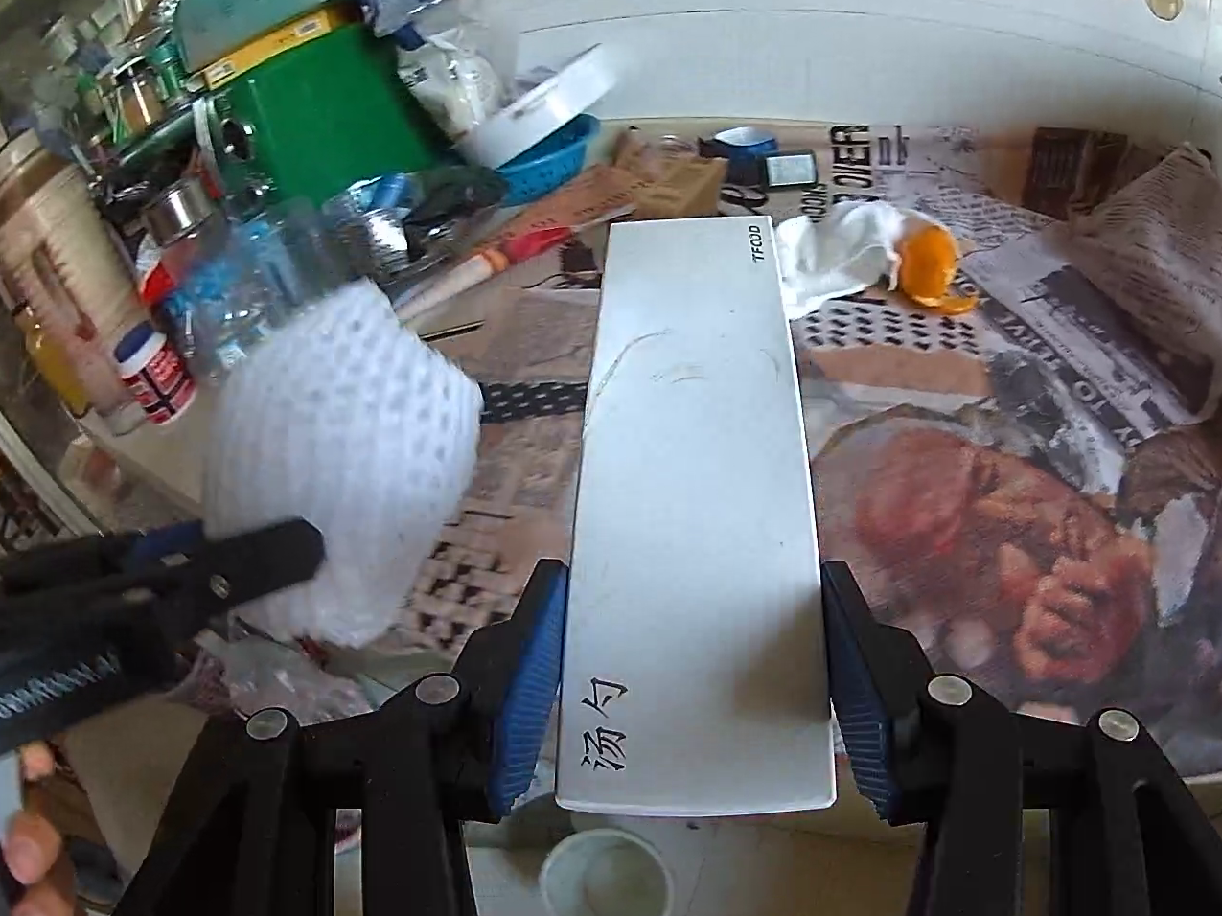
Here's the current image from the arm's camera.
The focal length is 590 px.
how wide would u say the box near (694,489) is Answer: 51 mm
What depth would a depth sensor at the camera report for the box near (694,489)? Answer: 124 mm
